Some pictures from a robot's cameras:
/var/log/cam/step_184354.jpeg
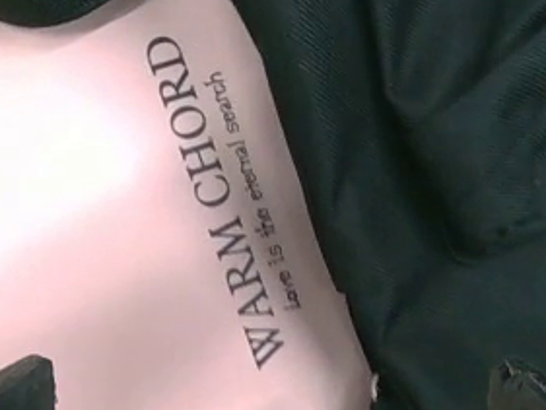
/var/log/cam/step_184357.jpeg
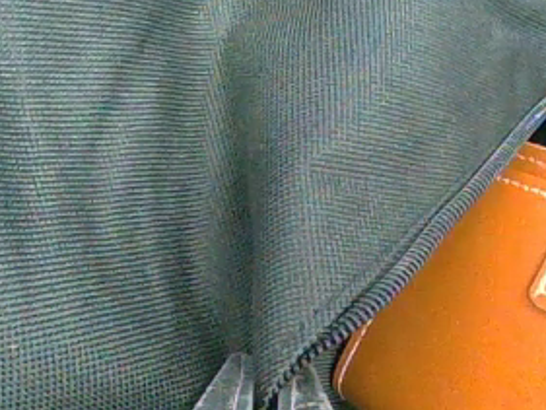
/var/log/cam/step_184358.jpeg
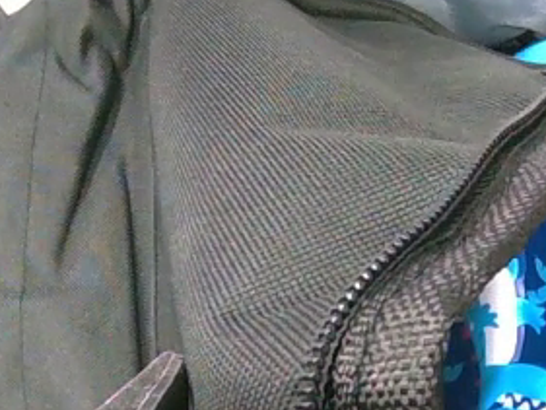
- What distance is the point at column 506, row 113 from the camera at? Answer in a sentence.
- In this image, the depth of the point at column 506, row 113 is roughly 14.5 centimeters.
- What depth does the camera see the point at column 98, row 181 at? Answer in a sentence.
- In this image, the depth of the point at column 98, row 181 is roughly 27.6 centimeters.
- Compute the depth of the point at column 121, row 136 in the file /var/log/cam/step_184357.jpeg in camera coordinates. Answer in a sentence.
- The point at column 121, row 136 in the file /var/log/cam/step_184357.jpeg lies at roughly 15.9 centimeters from the camera.
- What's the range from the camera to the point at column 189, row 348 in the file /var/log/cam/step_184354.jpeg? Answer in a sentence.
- The distance between the lens and the point at column 189, row 348 in the file /var/log/cam/step_184354.jpeg is 21.5 centimeters.
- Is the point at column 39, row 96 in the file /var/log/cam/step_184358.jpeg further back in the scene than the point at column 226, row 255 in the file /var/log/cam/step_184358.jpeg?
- Yes
